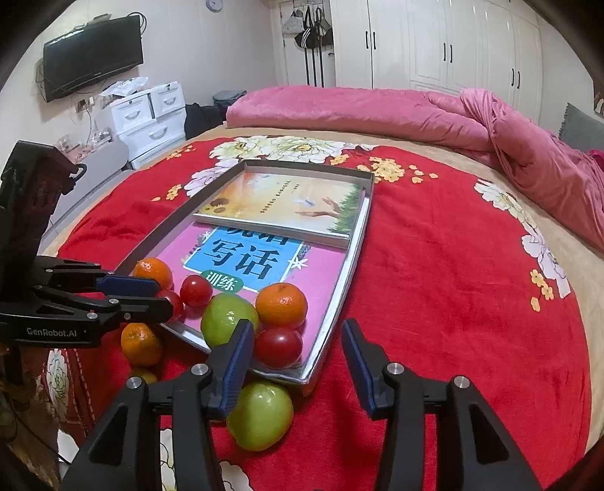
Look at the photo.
How far from the camera would you say the point at [367, 115] is?
54.3cm.
Roughly how far is the point at [417, 284] from the point at [367, 115] in the actual scene?
57.1cm.
The point at [362, 337] from the point at [221, 204], distance?
26.6cm.
What's the distance to the point at [381, 176] from the camera position?
34.1cm.
Farther one, the point at [417, 284] or the point at [362, 337]?
The point at [417, 284].
Is the point at [269, 443] nearer the camera than the point at [221, 204] is? True or false?
True.
Checking: how far is the point at [147, 374] from my camera right now?
14.2cm.
Find the distance between the point at [269, 443] and the point at [381, 176].
37.3cm.
